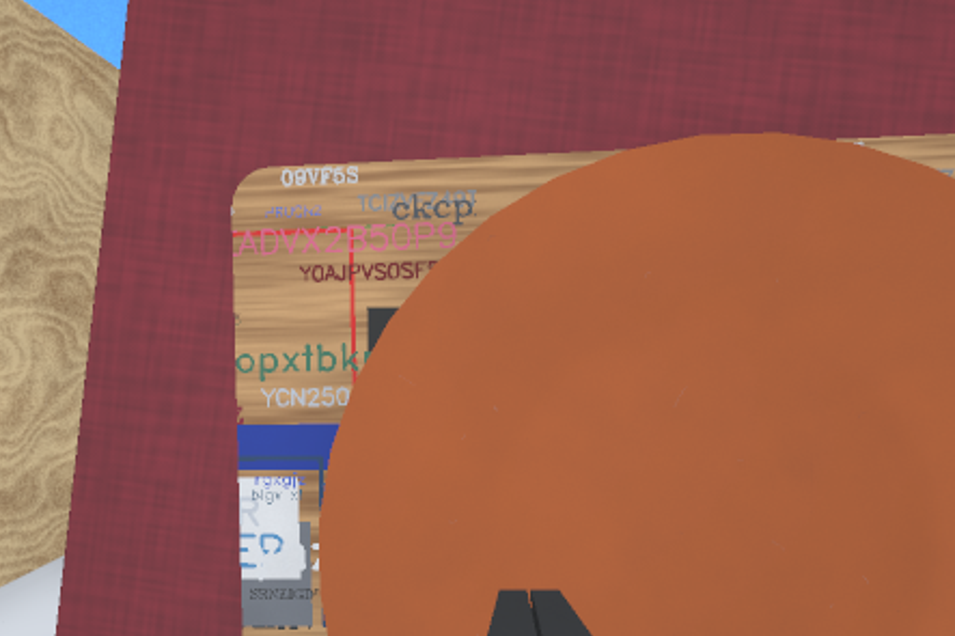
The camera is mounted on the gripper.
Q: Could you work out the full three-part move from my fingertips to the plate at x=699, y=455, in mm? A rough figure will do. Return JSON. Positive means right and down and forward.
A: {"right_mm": 60, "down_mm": -19, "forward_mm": 52}
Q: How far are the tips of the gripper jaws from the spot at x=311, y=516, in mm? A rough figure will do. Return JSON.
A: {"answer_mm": 91}
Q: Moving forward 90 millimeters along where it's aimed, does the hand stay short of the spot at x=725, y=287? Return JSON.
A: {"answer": false}
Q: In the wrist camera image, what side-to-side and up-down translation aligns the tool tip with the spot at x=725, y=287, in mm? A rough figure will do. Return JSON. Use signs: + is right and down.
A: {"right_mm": 66, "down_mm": -72}
